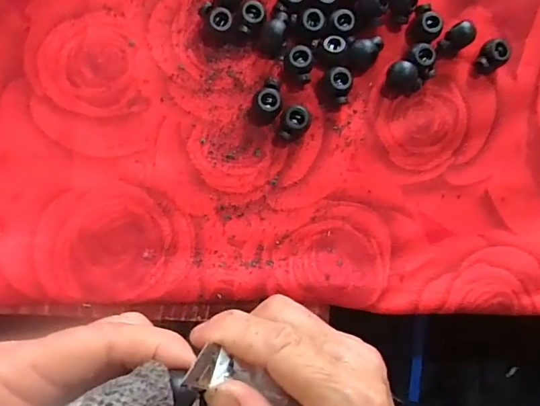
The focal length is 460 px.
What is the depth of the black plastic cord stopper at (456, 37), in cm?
24.5
